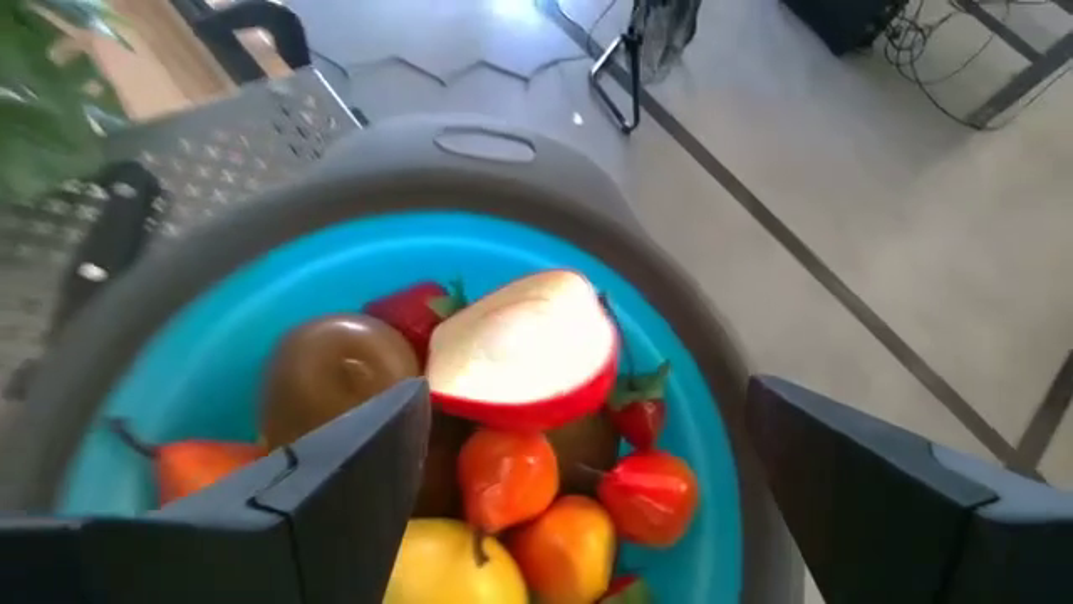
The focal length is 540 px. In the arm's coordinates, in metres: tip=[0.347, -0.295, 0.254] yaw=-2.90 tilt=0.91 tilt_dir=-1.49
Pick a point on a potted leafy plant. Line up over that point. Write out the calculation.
Potted leafy plant: pixel (57, 94)
Where the gripper would land: (547, 459)
Gap right in the picture ≈ -0.199 m
Gap up in the picture ≈ 0.147 m
Picture right, in the arm's axes = (cos(yaw), sin(yaw)) = (cos(-2.90), sin(-2.90)) = (-0.971, -0.239)
Picture up, in the arm's axes = (-sin(yaw), cos(yaw)) = (0.239, -0.971)
Move = gap right · picture right + gap up · picture up = -0.199 · (-0.971, -0.239) + 0.147 · (0.239, -0.971) = (0.228, -0.095) m
Goal = tip + move = (0.347, -0.295) + (0.228, -0.095) = (0.575, -0.390) m
Length of the move = √(0.228² + (-0.095)²) = 0.247 m
Lined up to begin with (within 0.02 m)? 0.247 ≥ 0.02, so no
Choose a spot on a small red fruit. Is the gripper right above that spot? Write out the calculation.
Small red fruit: pixel (646, 489)
Where the gripper would land: (547, 459)
Gap right in the picture ≈ 0.030 m
Gap up in the picture ≈ -0.006 m
Picture right, in the arm's axes = (cos(yaw), sin(yaw)) = (cos(-2.90), sin(-2.90)) = (-0.971, -0.239)
Picture up, in the arm's axes = (-sin(yaw), cos(yaw)) = (0.239, -0.971)
Move = gap right · picture right + gap up · picture up = 0.030 · (-0.971, -0.239) + (-0.006) · (0.239, -0.971) = (-0.031, -0.001) m
Goal = tip + move = (0.347, -0.295) + (-0.031, -0.001) = (0.316, -0.296) m
Length of the move = √((-0.031)² + (-0.001)²) = 0.031 m
Lined up (within 0.02 m)? 0.031 ≥ 0.02, so no
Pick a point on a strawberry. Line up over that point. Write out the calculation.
Strawberry: pixel (639, 410)
Where the gripper would land: (547, 459)
Gap right in the picture ≈ 0.031 m
Gap up in the picture ≈ 0.019 m
Picture right, in the arm's axes = (cos(yaw), sin(yaw)) = (cos(-2.90), sin(-2.90)) = (-0.971, -0.239)
Picture up, in the arm's axes = (-sin(yaw), cos(yaw)) = (0.239, -0.971)
Move = gap right · picture right + gap up · picture up = 0.031 · (-0.971, -0.239) + 0.019 · (0.239, -0.971) = (-0.026, -0.026) m
Goal = tip + move = (0.347, -0.295) + (-0.026, -0.026) = (0.321, -0.321) m
Length of the move = √((-0.026)² + (-0.026)²) = 0.037 m
Lined up to begin with (within 0.02 m)? 0.037 ≥ 0.02, so no
